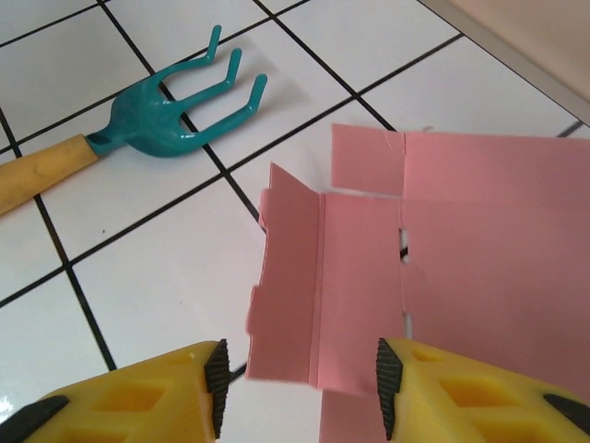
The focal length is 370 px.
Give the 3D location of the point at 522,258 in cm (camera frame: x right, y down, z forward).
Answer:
(11.8, 1.7, 18.8)

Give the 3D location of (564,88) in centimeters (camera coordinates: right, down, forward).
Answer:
(17.6, -8.9, 23.5)

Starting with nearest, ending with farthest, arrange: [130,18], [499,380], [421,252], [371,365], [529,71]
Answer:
[499,380], [371,365], [421,252], [529,71], [130,18]

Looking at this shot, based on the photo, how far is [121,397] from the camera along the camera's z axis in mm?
69

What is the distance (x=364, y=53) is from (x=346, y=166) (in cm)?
9.8

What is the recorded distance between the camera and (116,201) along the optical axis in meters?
0.21

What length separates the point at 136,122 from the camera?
0.742 ft

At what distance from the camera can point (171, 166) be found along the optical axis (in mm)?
220

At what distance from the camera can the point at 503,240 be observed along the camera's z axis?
19.2 cm

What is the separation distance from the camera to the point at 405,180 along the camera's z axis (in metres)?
0.21

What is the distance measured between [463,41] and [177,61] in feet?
0.67

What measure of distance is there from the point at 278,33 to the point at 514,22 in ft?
0.55

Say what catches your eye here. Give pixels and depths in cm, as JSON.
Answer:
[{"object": "pink paper box", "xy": [479, 232], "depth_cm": 19.5}]

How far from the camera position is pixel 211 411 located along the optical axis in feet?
0.26

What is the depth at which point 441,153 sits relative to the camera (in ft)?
0.71

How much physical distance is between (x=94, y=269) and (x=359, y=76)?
0.665 ft

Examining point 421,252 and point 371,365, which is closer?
point 371,365

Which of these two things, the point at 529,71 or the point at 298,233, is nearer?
the point at 298,233
